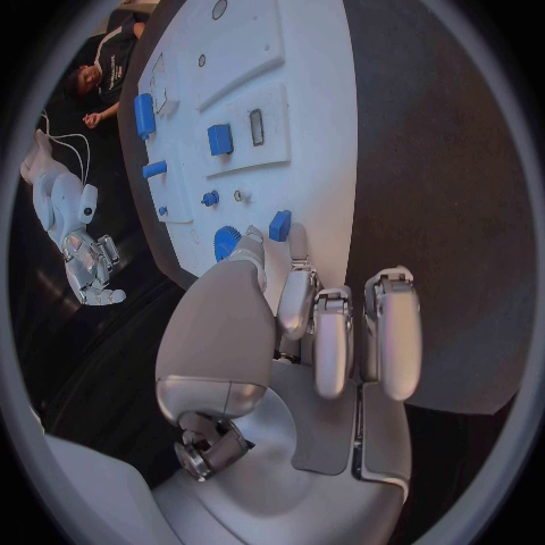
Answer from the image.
- larger camera distance the surface at (148,159) or the surface at (172,288): the surface at (172,288)
- the surface at (235,182) distance from lens: 0.157 metres
- the surface at (267,174) distance from lens: 0.135 metres
- Euclidean distance the surface at (172,288) to the surface at (235,182): 0.980 metres
- camera distance difference the surface at (186,249) vs the surface at (348,210): 0.182 metres
